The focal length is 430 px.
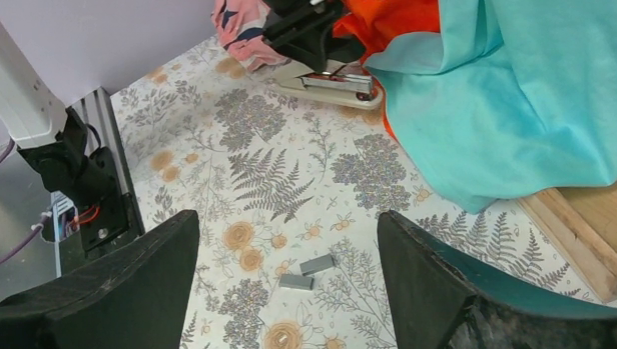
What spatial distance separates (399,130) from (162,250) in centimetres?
45.5

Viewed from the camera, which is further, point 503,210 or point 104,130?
point 104,130

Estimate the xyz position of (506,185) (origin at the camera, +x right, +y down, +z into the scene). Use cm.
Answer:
(18.9, 1.0, 42.4)

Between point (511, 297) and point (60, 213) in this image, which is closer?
point (511, 297)

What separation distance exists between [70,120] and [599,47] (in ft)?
1.972

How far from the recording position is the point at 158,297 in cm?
10.2

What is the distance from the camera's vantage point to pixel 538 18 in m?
0.418

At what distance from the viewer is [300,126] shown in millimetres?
620

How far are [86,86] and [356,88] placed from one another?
588mm

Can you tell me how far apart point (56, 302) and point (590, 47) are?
46.2 cm

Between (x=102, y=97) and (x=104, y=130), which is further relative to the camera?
(x=102, y=97)

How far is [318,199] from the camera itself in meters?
0.536

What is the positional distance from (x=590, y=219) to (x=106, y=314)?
18.09 inches

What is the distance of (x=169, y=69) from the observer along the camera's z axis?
82.1cm

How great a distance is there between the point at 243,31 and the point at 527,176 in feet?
1.663

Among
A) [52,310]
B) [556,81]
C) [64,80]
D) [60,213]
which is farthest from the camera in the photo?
[64,80]

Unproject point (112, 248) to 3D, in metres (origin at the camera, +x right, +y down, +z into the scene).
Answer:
(-0.269, 0.101, 0.582)

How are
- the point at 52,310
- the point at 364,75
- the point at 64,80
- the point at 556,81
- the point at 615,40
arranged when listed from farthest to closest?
1. the point at 64,80
2. the point at 364,75
3. the point at 556,81
4. the point at 615,40
5. the point at 52,310

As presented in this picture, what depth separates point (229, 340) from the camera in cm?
46.0

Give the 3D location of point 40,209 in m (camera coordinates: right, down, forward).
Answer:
(-0.435, 0.057, 0.681)

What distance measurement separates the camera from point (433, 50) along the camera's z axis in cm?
52.8

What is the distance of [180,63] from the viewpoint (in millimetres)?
822

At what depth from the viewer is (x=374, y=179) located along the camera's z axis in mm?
529
